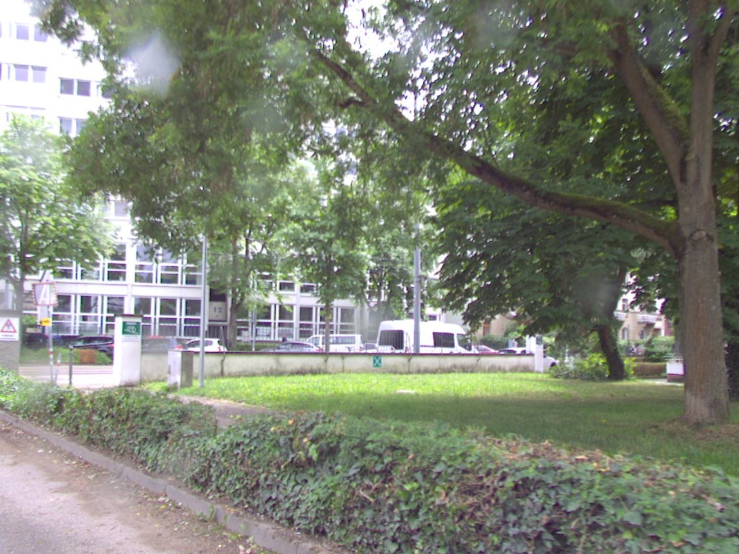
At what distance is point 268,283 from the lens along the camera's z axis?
5407 centimetres

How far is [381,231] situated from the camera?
1460 cm

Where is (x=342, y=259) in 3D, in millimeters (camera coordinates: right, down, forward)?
(-1159, -686, 28055)

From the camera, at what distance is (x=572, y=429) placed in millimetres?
9108

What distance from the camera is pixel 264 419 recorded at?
10.3m

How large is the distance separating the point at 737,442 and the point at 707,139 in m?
3.60

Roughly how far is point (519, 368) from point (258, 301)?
74.7 ft

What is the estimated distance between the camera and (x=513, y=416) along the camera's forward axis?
35.6 ft

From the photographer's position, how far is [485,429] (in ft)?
29.7

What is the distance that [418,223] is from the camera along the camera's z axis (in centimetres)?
1727

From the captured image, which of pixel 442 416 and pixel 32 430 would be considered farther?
pixel 442 416

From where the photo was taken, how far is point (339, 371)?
22.0 m

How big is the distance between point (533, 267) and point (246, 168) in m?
7.86

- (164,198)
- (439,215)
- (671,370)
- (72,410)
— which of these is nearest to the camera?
(72,410)

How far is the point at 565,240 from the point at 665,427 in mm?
4980

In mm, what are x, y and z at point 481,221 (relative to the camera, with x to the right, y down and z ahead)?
(2337, -1124, 14502)

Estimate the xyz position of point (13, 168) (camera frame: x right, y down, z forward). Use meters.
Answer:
(-17.82, -5.25, 32.97)

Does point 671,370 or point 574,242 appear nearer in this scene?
point 574,242

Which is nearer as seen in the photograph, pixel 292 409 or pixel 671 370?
pixel 292 409

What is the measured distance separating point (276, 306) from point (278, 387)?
37.4 metres

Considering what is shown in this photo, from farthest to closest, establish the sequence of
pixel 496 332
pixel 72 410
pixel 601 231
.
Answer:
1. pixel 496 332
2. pixel 601 231
3. pixel 72 410

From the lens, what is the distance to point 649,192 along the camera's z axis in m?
15.3

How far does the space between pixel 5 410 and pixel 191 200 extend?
14.9 ft
